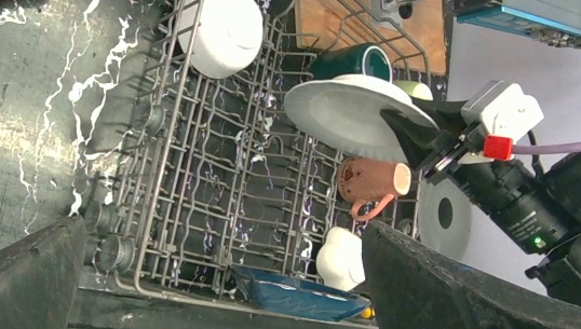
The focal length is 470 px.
What distance separates the surface at (69, 274) from the camera? Tell me briefly.
The surface at (69, 274) sits about 130 millimetres away.
The surface at (215, 51) is how far from the salmon-pink mug located at (368, 186)? Tell me briefly.
Around 311 millimetres.
Along the viewing direction, how far away is the surface at (82, 129)? Tell me briefly.
Its depth is about 438 millimetres.
Who's closer to the camera, the salmon-pink mug located at (368, 186) or the surface at (166, 273)? Tell me briefly.
Looks like the surface at (166, 273).
So is the surface at (377, 38) further from the camera than 400 millimetres, would you say? (Y/N)
Y
How far into the scene is the surface at (215, 51), counting from the camera? Tell me briefly.
Approximately 499 millimetres.
